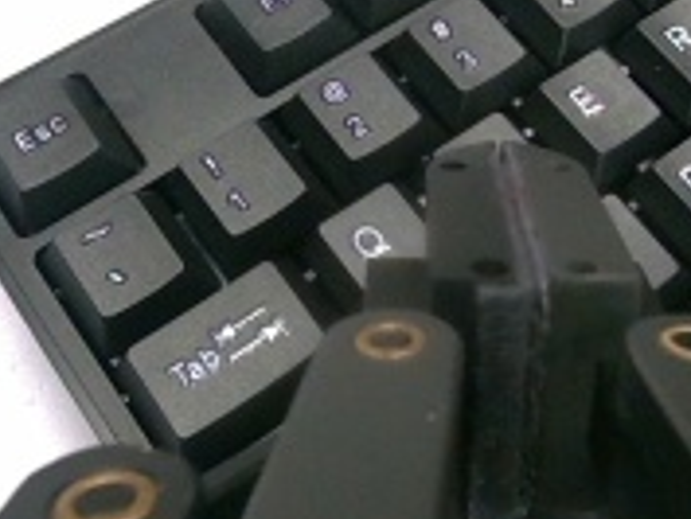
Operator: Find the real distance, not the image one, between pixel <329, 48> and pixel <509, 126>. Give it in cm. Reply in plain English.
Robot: Measured in 3D, the distance from pixel <329, 48> to pixel <509, 126> is 3.0 cm.
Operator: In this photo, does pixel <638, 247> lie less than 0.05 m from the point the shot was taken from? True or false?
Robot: false
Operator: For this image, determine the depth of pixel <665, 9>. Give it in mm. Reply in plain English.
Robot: Relative to the camera, pixel <665, 9> sits at a depth of 124 mm.
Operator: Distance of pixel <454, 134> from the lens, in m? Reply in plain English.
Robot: Relative to the camera, pixel <454, 134> sits at a depth of 0.122 m.
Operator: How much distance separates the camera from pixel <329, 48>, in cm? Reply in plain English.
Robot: The distance from the camera to pixel <329, 48> is 12.7 cm.
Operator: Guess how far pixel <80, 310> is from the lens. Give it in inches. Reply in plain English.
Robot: Pixel <80, 310> has a depth from the camera of 4.4 in.
